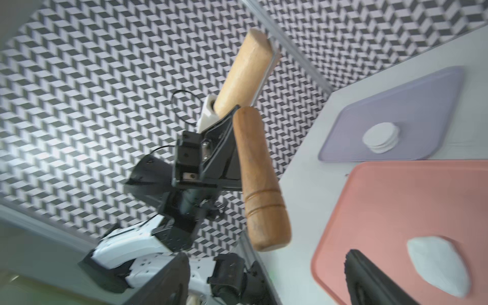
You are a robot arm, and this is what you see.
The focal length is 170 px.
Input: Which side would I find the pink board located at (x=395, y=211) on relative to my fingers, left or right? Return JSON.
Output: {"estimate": "right"}
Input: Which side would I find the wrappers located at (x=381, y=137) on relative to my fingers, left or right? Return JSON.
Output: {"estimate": "right"}
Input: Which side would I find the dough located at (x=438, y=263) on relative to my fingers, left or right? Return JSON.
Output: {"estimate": "right"}
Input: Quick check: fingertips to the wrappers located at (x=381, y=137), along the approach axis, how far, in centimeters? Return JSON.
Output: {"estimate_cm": 29.5}
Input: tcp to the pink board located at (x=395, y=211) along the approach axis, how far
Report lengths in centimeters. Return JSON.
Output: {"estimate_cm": 17.1}
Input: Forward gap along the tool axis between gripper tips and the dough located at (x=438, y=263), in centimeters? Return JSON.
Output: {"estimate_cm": 7.8}
